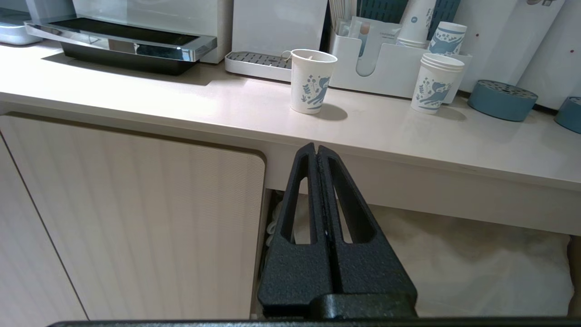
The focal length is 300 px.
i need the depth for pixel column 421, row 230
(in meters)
0.707 meters
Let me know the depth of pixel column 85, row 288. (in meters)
0.664 meters
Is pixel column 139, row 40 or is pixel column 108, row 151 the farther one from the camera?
pixel column 139, row 40
